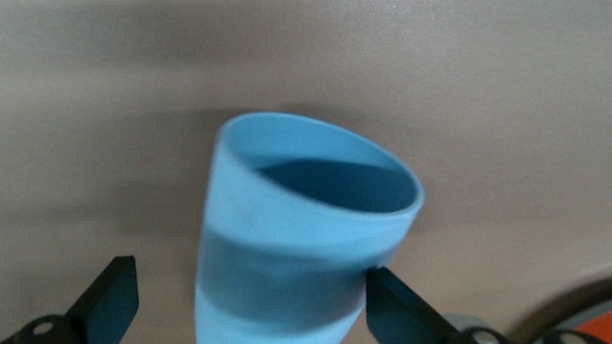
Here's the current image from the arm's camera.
* **distance, fingertips to the light-blue cup:** 58 millimeters
